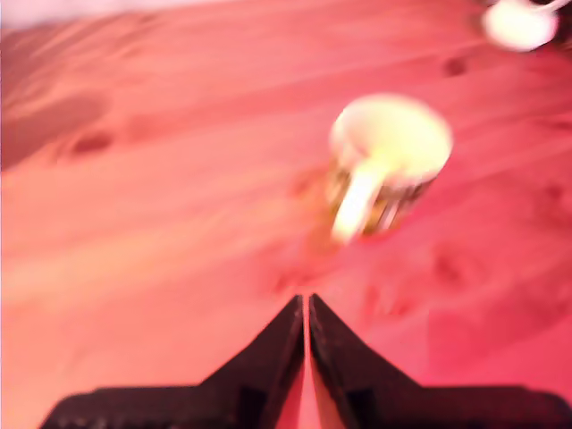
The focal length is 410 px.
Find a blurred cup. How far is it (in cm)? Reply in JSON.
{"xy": [389, 152], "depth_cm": 31.0}
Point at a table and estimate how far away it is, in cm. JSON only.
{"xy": [135, 224], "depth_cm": 32.2}
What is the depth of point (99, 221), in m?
0.322
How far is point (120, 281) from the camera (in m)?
0.294
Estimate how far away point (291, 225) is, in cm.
33.4
